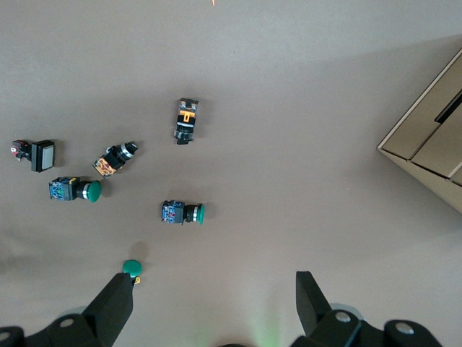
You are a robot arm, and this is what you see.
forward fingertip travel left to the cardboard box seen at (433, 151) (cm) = 25.3
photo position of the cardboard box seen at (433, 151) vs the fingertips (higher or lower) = higher
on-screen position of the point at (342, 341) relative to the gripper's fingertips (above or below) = below
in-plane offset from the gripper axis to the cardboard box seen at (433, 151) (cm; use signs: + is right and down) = 31.1, -6.5
